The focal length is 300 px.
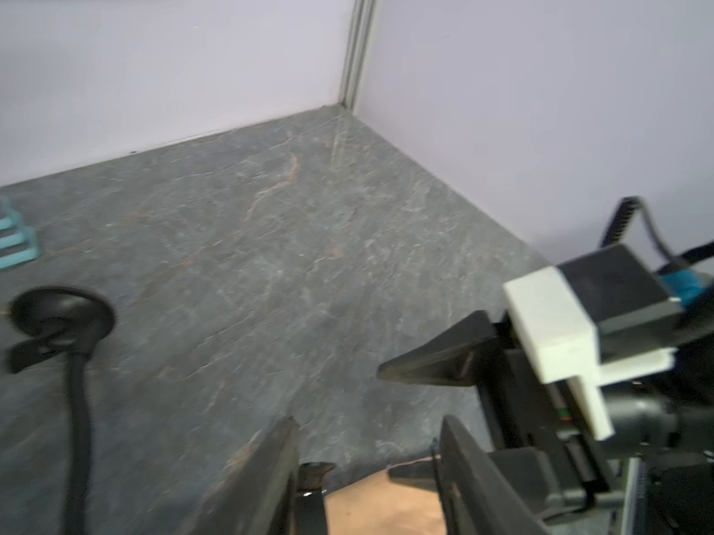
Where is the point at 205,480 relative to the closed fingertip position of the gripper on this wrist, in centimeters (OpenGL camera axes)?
(-12.2, -11.0, -14.7)

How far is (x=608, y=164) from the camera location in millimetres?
469

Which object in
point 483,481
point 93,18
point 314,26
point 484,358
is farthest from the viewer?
point 314,26

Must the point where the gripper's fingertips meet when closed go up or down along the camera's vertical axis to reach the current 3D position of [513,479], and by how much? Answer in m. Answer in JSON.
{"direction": "down", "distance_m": 0.034}

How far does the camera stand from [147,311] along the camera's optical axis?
30.8 centimetres

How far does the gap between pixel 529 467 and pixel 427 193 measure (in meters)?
0.48

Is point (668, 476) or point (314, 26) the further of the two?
point (314, 26)

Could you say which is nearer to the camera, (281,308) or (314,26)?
(281,308)

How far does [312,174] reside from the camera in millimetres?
501

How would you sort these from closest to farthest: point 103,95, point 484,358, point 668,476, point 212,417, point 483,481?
point 483,481 → point 484,358 → point 212,417 → point 668,476 → point 103,95

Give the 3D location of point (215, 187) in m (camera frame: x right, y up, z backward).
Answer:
(-0.202, 0.108, -0.431)

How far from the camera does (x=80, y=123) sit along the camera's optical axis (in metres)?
0.41

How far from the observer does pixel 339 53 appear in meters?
0.64

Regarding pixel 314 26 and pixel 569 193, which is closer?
pixel 569 193

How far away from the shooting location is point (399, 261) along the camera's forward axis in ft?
1.42

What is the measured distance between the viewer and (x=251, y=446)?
10.33 inches

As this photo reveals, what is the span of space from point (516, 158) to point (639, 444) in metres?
0.51

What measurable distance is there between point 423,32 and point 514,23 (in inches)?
6.30

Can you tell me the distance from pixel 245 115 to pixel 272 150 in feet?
0.38

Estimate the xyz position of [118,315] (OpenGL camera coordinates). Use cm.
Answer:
(-23.5, -4.5, -30.0)

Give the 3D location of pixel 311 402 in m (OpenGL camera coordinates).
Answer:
(-0.044, -0.123, -0.295)

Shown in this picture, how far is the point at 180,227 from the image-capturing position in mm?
377

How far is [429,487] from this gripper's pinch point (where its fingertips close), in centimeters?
7.0

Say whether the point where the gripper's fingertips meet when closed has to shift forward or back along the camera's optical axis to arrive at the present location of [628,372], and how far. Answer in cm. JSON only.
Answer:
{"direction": "forward", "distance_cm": 2.7}

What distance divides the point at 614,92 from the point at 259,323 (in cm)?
57.4

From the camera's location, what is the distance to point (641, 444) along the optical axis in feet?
0.47

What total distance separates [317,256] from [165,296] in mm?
176
